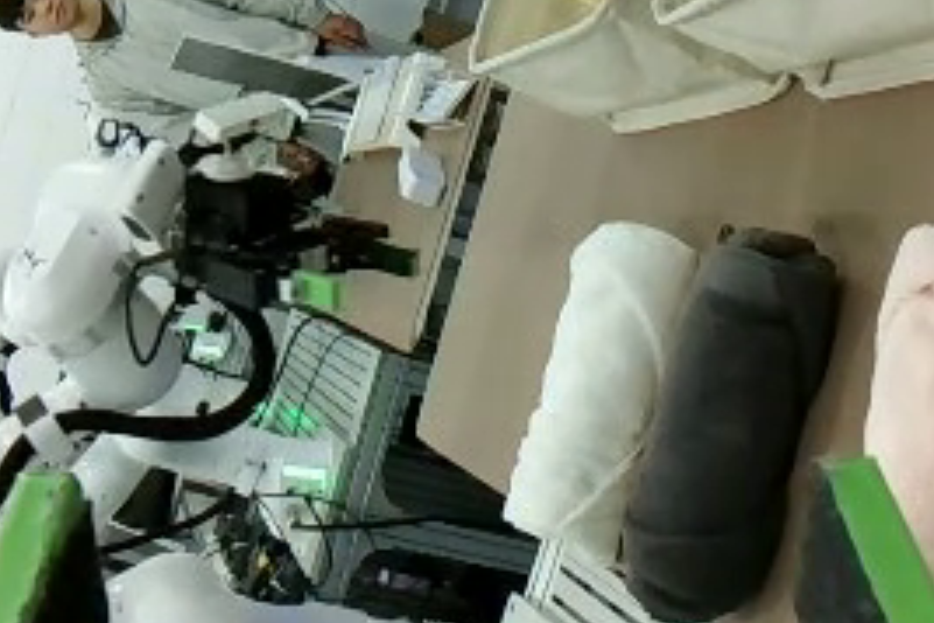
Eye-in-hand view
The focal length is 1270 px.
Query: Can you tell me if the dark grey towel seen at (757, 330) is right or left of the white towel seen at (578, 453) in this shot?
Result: right
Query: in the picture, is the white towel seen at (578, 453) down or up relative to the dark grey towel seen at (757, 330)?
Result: down
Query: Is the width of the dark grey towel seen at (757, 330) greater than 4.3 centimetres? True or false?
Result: true
